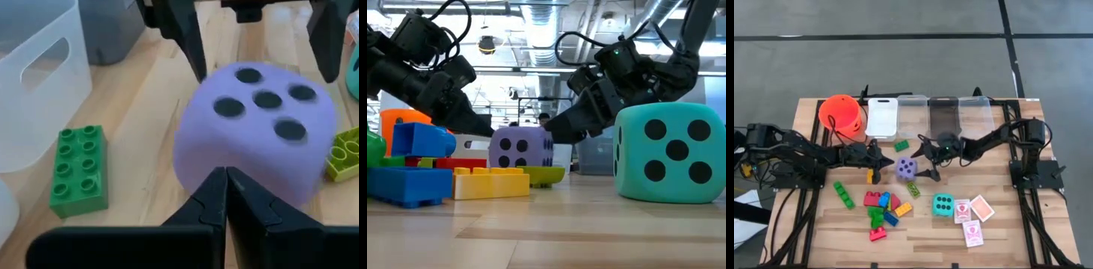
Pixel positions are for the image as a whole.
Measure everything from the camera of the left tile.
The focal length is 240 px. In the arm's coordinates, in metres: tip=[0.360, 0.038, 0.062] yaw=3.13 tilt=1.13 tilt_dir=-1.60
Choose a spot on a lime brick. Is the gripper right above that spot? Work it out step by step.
Lime brick: pixel (354, 151)
Where the gripper would land: (216, 240)
Offset right in the image ≈ 0.114 m
Offset up in the image ≈ 0.067 m
Image right, in the arm's axes = (cos(yaw), sin(yaw)) = (cos(3.13), sin(3.13)) = (-1.000, 0.012)
Image up, in the arm's axes = (-sin(yaw), cos(yaw)) = (-0.012, -1.000)
Move = offset right * image right + offset up * image up = 0.114 * (-1.000, 0.012) + 0.067 * (-0.012, -1.000) = (-0.115, -0.066) m
Goal = tip + move = (0.360, 0.038) + (-0.115, -0.066) = (0.245, -0.028) m
Distance to move = sqrt((-0.115)^2 + (-0.066)^2) = 0.133 m
Lined up (within 0.02 m)? 0.133 >= 0.02, so no
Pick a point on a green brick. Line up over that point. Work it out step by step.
Green brick: pixel (79, 168)
Where the gripper would land: (216, 240)
Offset right in the image ≈ -0.095 m
Offset up in the image ≈ 0.038 m
Image right, in the arm's axes = (cos(yaw), sin(yaw)) = (cos(3.13), sin(3.13)) = (-1.000, 0.012)
Image up, in the arm's axes = (-sin(yaw), cos(yaw)) = (-0.012, -1.000)
Move = offset right * image right + offset up * image up = -0.095 * (-1.000, 0.012) + 0.038 * (-0.012, -1.000) = (0.095, -0.039) m
Goal = tip + move = (0.360, 0.038) + (0.095, -0.039) = (0.455, -0.001) m
Distance to move = sqrt(0.095^2 + (-0.039)^2) = 0.103 m
Lined up before the move (within 0.02 m)? 0.103 >= 0.02, so no
